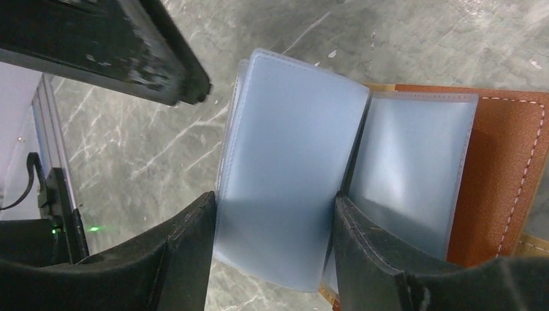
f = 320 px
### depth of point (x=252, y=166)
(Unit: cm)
Roughly 13.2cm

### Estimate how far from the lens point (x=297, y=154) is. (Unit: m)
Roughly 0.130m

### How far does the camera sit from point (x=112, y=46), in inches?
Roughly 4.2in

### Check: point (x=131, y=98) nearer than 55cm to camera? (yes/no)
Yes

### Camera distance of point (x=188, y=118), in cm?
Roughly 25.0cm

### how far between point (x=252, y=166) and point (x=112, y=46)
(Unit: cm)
Roughly 6.5cm

